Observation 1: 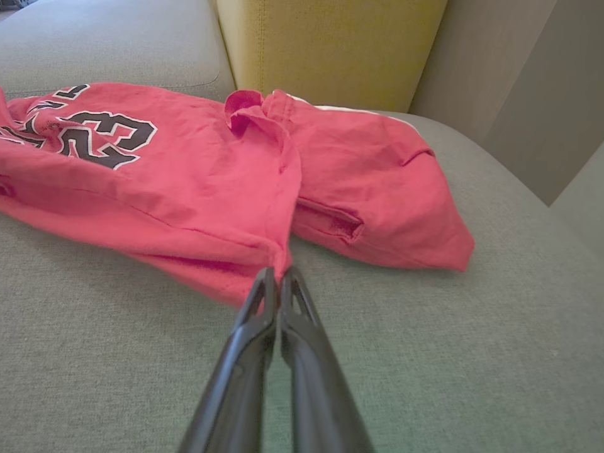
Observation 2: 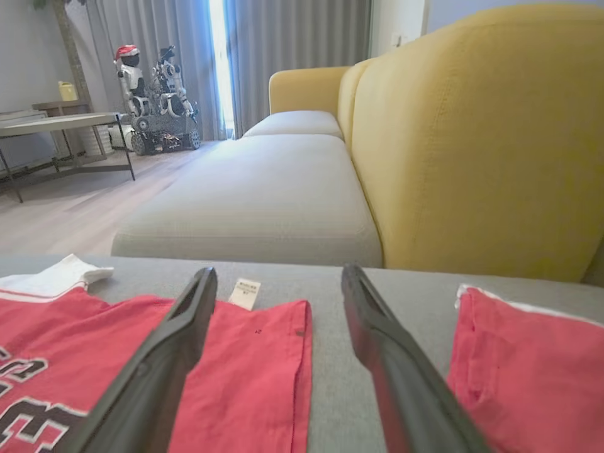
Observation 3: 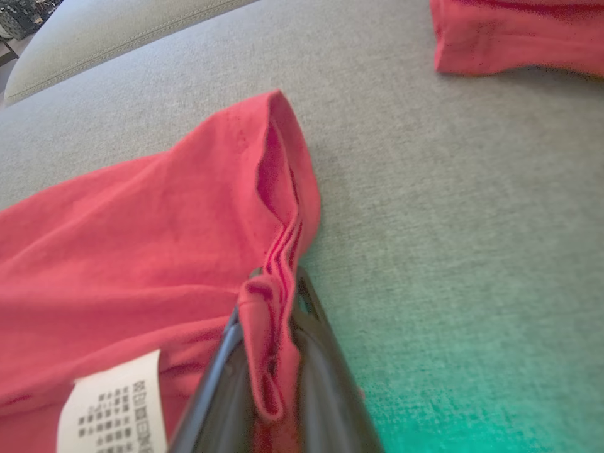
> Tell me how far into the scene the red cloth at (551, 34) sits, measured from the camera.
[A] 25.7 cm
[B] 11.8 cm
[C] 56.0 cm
B
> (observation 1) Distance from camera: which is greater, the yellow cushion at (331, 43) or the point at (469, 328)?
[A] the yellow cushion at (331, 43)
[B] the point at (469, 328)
A
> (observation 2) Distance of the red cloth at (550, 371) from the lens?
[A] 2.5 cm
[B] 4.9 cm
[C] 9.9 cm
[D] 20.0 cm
D
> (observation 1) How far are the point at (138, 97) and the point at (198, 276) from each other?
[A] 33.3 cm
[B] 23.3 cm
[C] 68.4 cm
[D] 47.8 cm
B
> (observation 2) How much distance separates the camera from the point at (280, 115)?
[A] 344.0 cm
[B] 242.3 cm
B
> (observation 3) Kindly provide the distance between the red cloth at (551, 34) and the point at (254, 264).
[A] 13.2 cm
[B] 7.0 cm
A
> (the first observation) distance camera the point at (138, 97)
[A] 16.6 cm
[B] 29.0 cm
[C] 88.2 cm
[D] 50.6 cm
B
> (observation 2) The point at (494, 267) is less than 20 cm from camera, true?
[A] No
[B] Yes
A
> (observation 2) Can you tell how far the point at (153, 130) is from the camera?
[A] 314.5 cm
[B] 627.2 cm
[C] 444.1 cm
A
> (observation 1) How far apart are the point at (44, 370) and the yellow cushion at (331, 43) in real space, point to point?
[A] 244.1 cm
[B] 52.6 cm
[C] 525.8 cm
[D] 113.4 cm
B
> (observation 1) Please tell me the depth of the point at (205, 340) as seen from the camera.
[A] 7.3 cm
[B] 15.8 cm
B
